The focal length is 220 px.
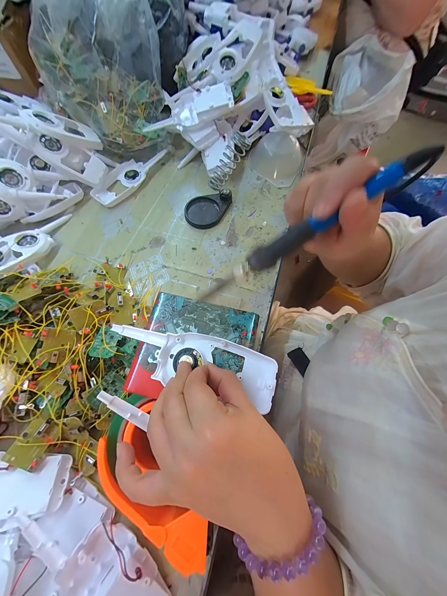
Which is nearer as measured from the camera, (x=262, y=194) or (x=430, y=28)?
(x=262, y=194)

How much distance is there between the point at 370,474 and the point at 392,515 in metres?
0.026

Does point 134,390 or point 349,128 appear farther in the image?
point 349,128

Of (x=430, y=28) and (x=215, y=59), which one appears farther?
(x=430, y=28)

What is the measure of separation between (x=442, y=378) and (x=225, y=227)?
338mm

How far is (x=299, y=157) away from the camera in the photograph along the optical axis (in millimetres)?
442

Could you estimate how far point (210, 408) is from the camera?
14.4 centimetres

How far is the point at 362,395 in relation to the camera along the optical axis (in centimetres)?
21.4

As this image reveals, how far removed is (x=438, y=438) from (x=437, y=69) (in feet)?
4.310

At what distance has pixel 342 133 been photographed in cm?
68.6

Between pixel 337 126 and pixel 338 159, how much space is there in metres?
0.128

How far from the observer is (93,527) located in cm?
22.1

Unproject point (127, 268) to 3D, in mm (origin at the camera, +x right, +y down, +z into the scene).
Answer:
(-159, -48, 361)

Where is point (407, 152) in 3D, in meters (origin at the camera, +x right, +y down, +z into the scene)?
(1.441, -1.142, 1.717)

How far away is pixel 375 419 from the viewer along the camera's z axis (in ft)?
0.650

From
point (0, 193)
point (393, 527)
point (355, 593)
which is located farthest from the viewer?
point (0, 193)

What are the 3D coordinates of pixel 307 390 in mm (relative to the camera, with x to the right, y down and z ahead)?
(106, 117, 278)

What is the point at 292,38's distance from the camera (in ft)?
1.860

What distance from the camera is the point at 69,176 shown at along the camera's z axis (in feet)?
1.248

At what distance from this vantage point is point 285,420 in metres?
0.319

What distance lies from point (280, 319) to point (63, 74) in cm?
58.3

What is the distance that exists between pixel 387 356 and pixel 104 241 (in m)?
0.431

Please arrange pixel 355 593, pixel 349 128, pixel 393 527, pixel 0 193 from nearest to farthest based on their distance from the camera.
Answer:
1. pixel 393 527
2. pixel 355 593
3. pixel 0 193
4. pixel 349 128
